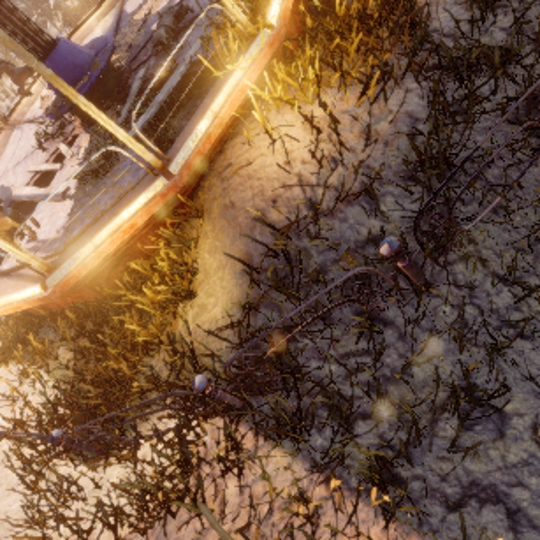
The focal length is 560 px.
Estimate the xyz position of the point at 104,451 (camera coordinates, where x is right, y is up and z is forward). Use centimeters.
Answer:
(-177, -195, 608)

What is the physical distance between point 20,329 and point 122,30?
5.62m

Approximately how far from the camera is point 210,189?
21.5 feet

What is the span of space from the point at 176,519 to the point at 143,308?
2859mm

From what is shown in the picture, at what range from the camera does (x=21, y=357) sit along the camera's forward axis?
8164 millimetres

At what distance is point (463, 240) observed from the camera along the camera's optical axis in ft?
15.5

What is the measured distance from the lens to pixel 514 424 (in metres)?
4.06

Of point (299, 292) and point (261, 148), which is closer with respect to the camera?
point (299, 292)

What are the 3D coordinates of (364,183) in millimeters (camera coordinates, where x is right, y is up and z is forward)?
(788, 711, 4644)

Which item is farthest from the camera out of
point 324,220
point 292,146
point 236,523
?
point 292,146

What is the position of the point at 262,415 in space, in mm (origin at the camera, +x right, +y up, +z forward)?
(-59, -1269, 4890)

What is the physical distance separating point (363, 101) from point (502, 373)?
115 inches

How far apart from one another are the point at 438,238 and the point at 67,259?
4.17 m

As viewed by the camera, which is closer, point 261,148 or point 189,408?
point 189,408

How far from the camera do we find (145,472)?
5.70 metres

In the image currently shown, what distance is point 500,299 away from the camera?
4.51 metres

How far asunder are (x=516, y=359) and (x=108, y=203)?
4.96 m

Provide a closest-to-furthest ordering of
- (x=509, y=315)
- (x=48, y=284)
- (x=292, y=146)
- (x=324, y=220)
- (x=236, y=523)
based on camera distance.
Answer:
(x=509, y=315) < (x=236, y=523) < (x=324, y=220) < (x=292, y=146) < (x=48, y=284)

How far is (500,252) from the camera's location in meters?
4.26

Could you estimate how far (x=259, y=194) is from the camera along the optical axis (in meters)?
5.83

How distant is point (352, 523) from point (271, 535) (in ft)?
2.11

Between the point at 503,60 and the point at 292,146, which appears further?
the point at 292,146

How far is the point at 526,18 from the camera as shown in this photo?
5.16 m
